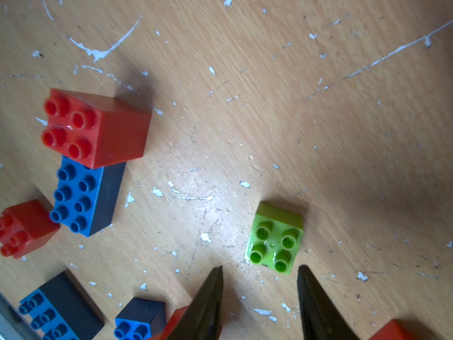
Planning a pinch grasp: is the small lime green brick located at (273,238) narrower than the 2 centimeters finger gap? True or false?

false

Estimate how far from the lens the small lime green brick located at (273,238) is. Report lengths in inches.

The depth of the small lime green brick located at (273,238) is 4.7 inches.

